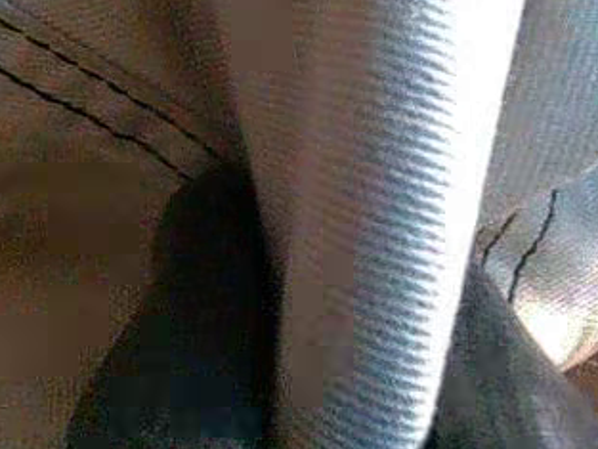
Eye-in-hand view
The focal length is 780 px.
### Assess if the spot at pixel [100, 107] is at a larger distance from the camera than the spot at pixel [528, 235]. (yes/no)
no

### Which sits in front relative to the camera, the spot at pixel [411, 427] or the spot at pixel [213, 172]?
spot at pixel [411, 427]

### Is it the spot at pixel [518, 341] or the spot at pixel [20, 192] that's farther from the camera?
spot at pixel [20, 192]

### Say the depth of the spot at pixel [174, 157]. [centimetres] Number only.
9.2

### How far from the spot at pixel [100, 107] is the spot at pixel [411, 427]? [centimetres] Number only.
5.1

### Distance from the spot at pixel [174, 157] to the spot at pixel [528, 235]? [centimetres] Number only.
5.1

